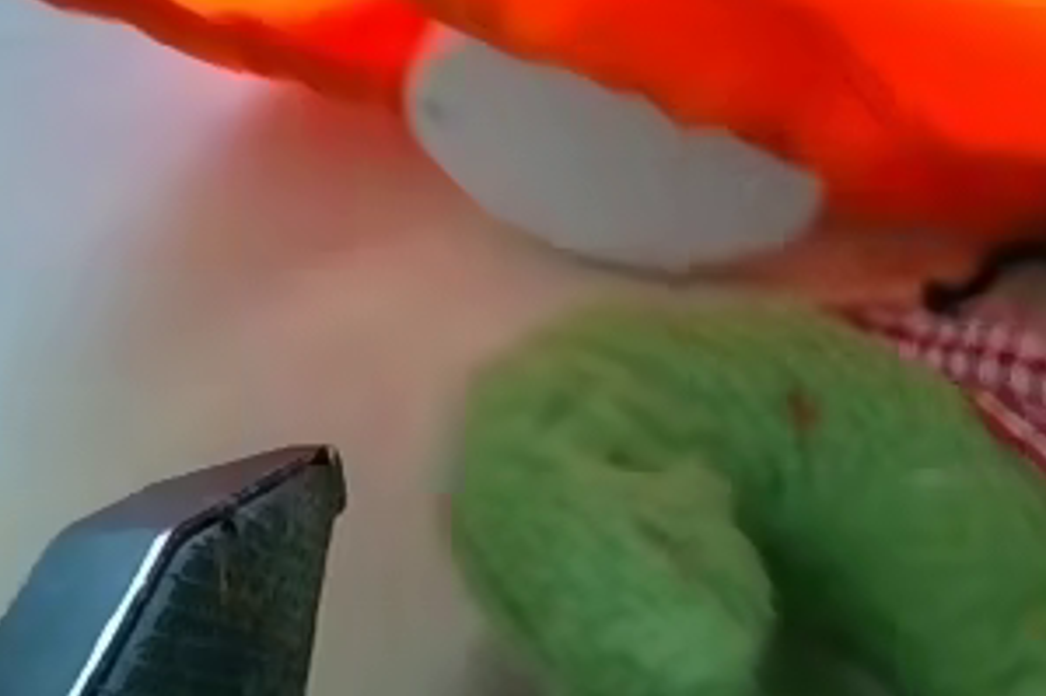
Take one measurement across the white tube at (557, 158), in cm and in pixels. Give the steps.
Real size ≈ 4.0 cm
Edge pixels: (407, 102), (787, 244)
Size in pixels = √((787 − 407)² + (244 − 102)²) = 406 px
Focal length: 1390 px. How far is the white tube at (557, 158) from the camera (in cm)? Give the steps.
Depth = focal length × real size ÷ size in pixels = 1390 × 4.0 ÷ 406 = 13.7 cm
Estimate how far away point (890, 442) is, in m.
0.113
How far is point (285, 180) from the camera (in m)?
0.154
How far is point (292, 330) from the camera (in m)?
0.143
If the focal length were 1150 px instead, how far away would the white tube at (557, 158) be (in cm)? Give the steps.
Depth = focal length × real size ÷ size in pixels = 1150 × 4.0 ÷ 406 = 11.3 cm
